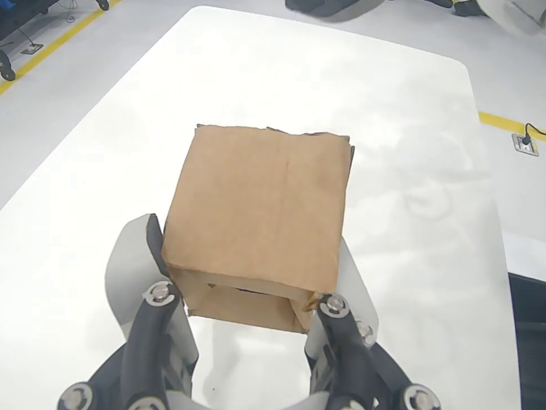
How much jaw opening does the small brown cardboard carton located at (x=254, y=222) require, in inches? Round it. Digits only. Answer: 3
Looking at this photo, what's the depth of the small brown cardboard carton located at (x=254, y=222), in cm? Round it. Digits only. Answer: 11
